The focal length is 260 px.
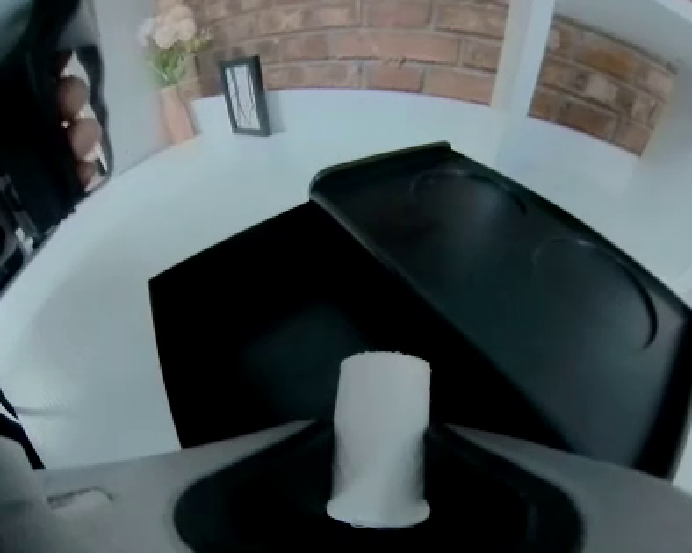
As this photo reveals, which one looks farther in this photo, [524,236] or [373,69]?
[373,69]

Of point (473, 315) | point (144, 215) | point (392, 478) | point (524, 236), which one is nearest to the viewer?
point (392, 478)

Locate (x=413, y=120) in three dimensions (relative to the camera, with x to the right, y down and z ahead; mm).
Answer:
(109, -266, 404)

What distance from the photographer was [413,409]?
92mm

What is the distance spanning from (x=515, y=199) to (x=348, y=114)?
0.378 meters

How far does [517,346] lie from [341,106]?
483mm

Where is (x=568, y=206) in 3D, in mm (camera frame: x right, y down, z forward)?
(360, -120, 341)

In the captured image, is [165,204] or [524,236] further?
[165,204]

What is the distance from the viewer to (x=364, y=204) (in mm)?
179

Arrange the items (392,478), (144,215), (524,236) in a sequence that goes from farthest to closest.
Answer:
(144,215) > (524,236) > (392,478)

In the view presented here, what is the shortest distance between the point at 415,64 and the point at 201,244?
1.559 feet

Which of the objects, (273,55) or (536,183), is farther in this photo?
(273,55)

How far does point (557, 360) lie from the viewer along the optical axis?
95 millimetres

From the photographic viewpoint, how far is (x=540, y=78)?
1.100ft

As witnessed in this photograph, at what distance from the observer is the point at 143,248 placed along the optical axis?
308mm

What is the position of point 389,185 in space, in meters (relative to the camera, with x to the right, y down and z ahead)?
(0.032, -0.069, 0.193)

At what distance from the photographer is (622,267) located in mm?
121

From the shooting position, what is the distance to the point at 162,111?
522 mm

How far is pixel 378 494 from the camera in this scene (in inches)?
3.05

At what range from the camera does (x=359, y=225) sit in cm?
16.5

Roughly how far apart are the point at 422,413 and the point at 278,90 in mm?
571

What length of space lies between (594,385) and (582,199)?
44.3 cm

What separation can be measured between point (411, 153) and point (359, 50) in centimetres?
39.1
